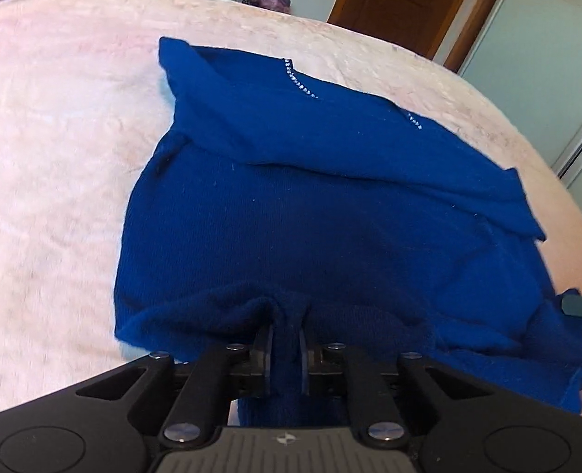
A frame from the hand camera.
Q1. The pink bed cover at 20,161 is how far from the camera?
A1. 17.9 cm.

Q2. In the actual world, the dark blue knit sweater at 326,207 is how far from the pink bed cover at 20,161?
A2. 21.5 cm.

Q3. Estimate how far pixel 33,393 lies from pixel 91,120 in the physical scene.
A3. 20.4 cm.

